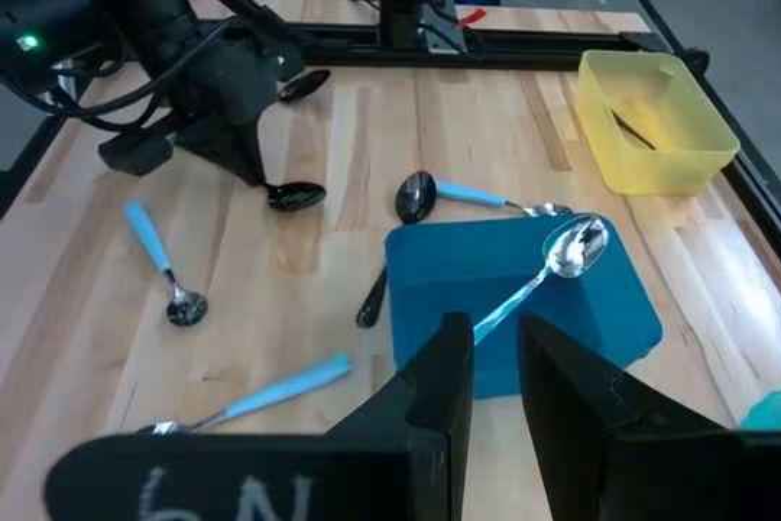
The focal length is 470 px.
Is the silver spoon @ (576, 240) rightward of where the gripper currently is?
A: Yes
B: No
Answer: A
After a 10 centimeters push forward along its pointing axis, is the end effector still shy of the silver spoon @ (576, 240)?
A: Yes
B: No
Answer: A
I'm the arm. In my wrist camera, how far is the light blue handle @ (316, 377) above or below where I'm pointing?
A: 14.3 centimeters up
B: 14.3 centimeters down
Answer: B
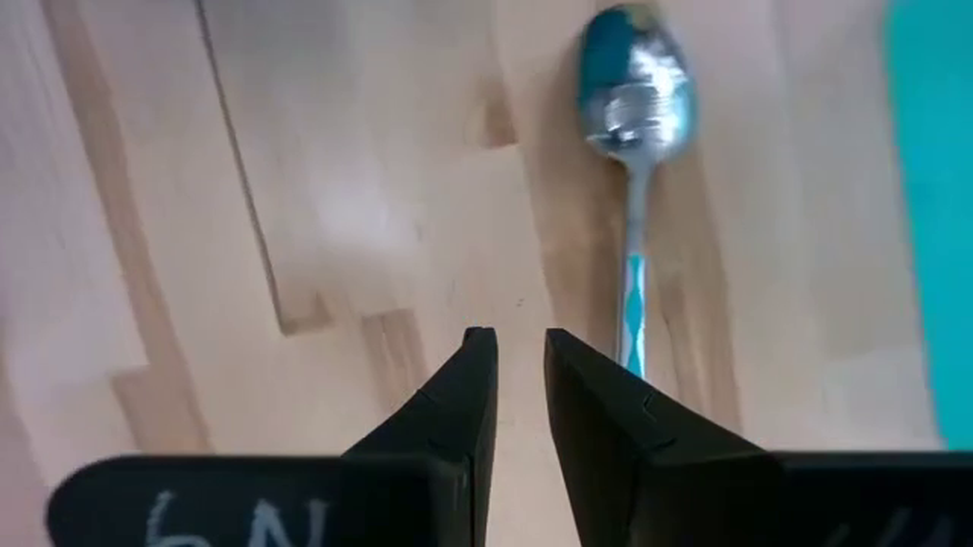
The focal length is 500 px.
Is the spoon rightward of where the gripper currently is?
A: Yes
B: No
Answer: A
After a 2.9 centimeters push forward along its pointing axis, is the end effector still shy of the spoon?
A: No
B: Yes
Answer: B
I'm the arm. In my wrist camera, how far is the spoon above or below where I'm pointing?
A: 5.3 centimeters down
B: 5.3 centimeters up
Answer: B
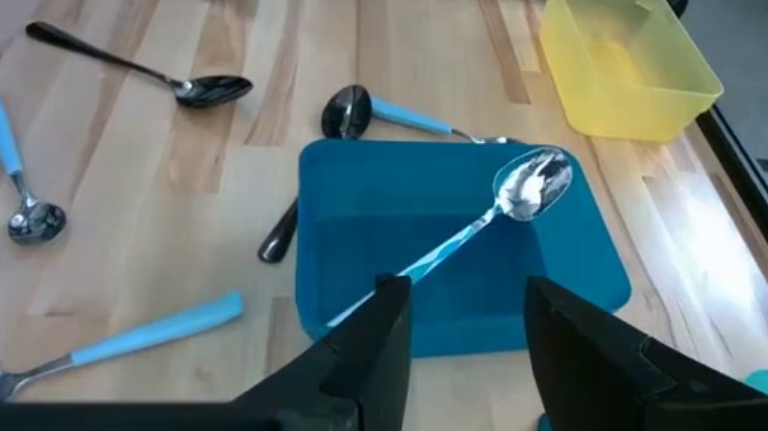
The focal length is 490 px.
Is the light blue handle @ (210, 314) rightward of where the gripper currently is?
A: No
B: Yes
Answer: A
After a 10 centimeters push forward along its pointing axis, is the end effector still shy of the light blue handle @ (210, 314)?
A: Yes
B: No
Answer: A
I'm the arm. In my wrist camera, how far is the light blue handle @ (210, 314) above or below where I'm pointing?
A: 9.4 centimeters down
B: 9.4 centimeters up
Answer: A
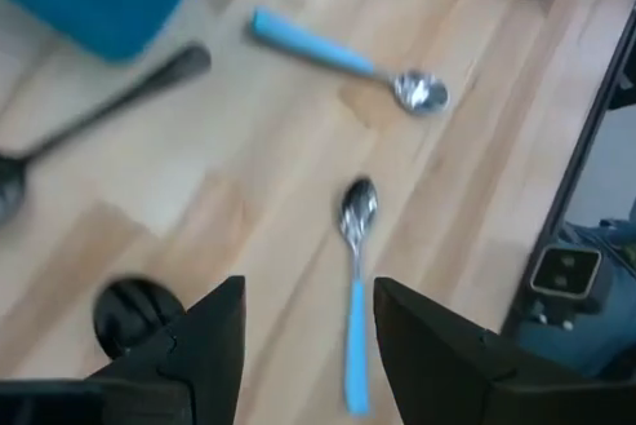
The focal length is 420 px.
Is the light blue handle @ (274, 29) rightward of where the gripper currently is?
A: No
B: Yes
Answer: A
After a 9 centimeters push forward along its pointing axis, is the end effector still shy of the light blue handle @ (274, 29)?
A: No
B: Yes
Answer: B
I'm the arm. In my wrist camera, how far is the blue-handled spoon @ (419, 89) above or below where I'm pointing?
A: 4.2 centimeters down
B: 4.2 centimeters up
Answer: B
